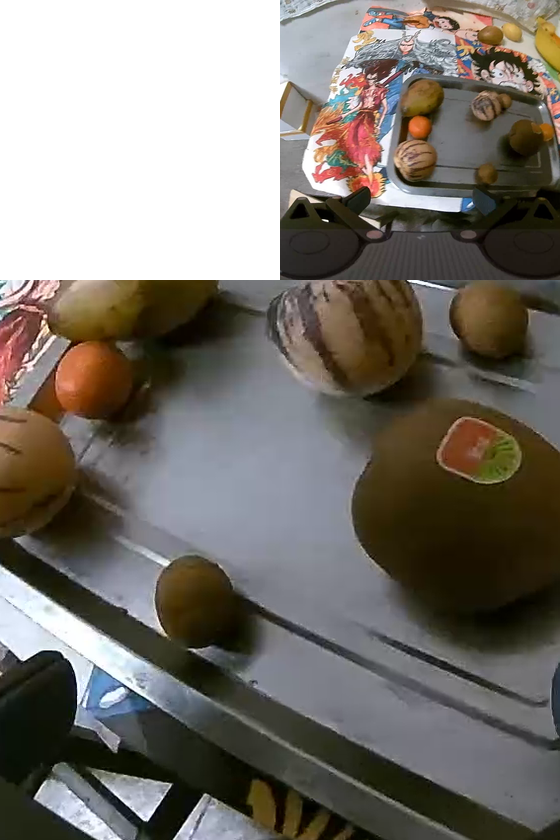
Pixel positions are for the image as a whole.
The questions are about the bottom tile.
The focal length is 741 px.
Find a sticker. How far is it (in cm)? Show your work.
Pixel: (480, 452)
Edge pixels: (445, 435), (516, 470)
Size in the image = sqrt((516 - 445)**2 + (470 - 435)**2) = 79 px
Real size ~ 2.1 cm
Depth = focal length * real size / size in the image = 741 * 2.1 / 79 = 19.7 cm
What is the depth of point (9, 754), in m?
0.098
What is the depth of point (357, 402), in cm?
27.0
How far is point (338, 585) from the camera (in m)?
0.240
